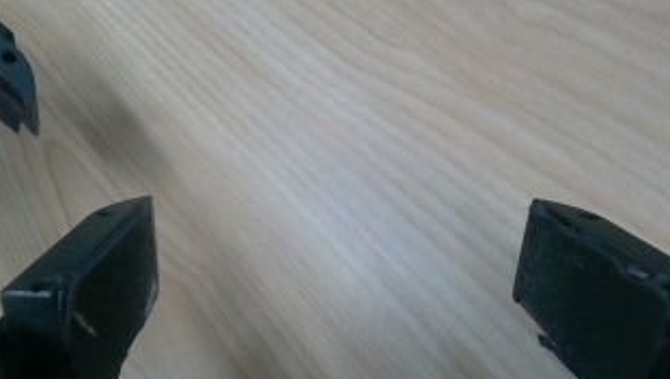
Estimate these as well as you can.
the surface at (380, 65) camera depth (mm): 184
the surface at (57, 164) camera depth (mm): 157
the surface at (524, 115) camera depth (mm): 169
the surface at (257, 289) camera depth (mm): 131
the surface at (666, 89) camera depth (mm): 176
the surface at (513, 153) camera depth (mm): 160
